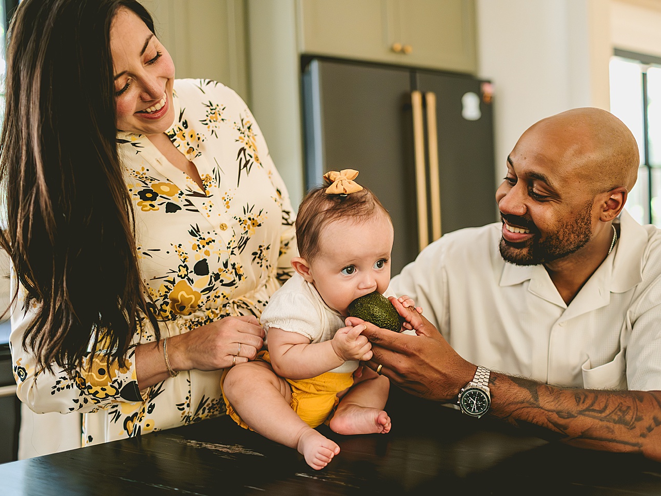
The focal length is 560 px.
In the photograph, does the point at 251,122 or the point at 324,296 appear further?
the point at 251,122

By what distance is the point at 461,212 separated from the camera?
333 centimetres

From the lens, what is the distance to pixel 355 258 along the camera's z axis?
1097mm

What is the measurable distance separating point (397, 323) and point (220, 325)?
0.37 m

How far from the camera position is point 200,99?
1.44 meters

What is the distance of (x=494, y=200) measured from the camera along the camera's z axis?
3.44 metres

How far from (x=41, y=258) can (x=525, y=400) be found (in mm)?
980

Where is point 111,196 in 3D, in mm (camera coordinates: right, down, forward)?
(-413, -98, 1045)

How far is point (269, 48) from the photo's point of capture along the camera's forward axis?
2.97 metres

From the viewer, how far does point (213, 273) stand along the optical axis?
1.26 m

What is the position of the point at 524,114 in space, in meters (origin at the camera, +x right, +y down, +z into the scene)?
(1.19, -0.81, 3.41)

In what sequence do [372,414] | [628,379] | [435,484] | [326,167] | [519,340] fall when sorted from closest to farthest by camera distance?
[435,484] → [372,414] → [628,379] → [519,340] → [326,167]

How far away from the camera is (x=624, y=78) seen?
4.37 metres

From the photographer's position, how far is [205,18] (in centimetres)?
296

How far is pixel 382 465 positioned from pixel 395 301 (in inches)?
14.2

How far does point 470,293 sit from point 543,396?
512mm

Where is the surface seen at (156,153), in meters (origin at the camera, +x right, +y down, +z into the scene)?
(-0.39, -0.21, 1.24)

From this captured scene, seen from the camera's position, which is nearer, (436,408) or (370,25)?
(436,408)

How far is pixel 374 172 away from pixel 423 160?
309mm

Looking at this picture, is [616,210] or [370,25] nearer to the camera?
[616,210]

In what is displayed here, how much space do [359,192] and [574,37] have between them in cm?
266

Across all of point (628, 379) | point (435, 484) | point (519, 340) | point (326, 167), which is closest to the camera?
point (435, 484)

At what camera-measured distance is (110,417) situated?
122 cm
